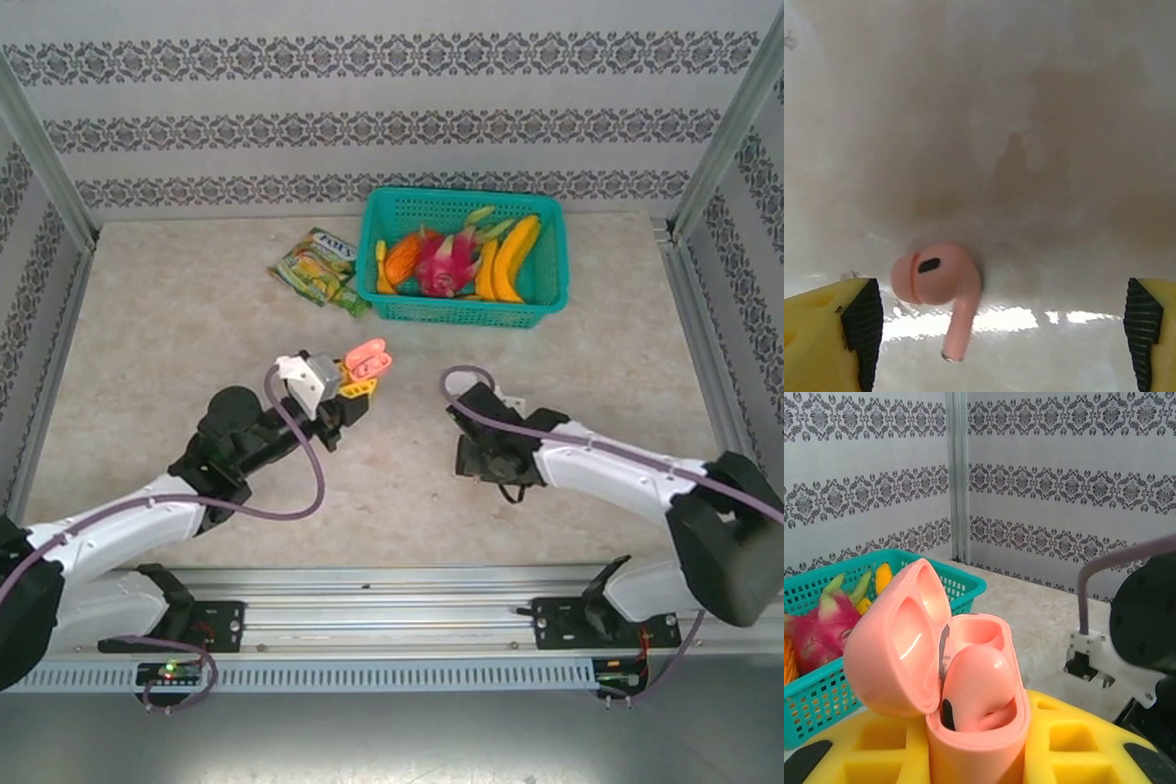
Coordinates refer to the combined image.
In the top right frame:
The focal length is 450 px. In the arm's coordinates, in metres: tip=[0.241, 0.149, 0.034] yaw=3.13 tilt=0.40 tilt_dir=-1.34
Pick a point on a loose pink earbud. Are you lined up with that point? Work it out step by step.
Loose pink earbud: at (936, 282)
Where the gripper would land: (1013, 256)
Offset right in the picture ≈ -0.018 m
Offset up in the picture ≈ -0.002 m
Picture right, in the arm's axes = (cos(yaw), sin(yaw)) = (cos(3.13), sin(3.13)) = (-1.000, 0.012)
Picture up, in the arm's axes = (-sin(yaw), cos(yaw)) = (-0.012, -1.000)
Move = offset right * picture right + offset up * picture up = -0.018 * (-1.000, 0.012) + (-0.002) * (-0.012, -1.000) = (0.018, 0.002) m
Goal = tip + move = (0.241, 0.149) + (0.018, 0.002) = (0.259, 0.151) m
Length of the move = sqrt(0.018^2 + 0.002^2) = 0.018 m
Lined up (within 0.02 m)? 0.018 < 0.02, so yes
